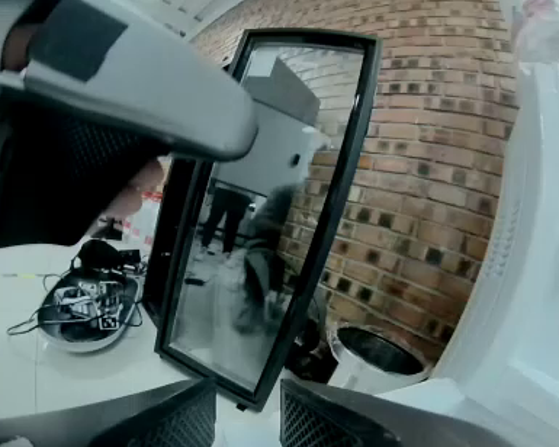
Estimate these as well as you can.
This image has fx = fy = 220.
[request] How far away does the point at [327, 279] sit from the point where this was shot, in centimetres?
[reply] 73.2 cm
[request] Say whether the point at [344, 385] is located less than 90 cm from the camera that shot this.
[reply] yes
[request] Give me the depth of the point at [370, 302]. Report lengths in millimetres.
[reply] 625 mm
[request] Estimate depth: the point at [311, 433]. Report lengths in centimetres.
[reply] 6.3 cm
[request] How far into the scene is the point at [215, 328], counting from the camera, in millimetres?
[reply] 535 mm
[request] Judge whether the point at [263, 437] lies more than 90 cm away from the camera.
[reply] no
